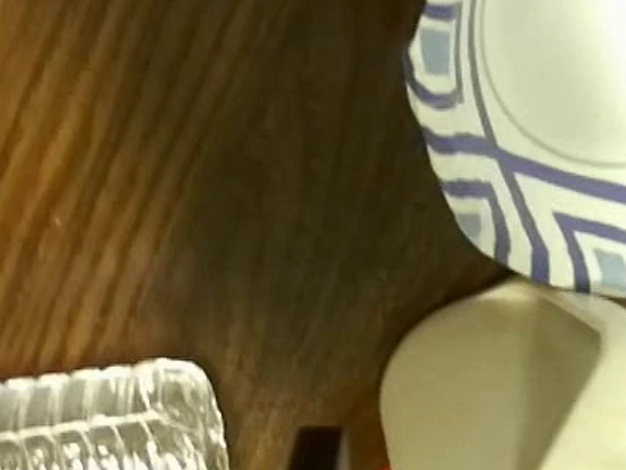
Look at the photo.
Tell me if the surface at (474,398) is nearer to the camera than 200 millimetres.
No.
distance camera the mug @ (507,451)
275 millimetres.
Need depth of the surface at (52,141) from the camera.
310 millimetres.
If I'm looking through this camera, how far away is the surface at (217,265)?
337 millimetres.
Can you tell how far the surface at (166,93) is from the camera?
304 millimetres.
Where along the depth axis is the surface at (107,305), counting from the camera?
343 millimetres.
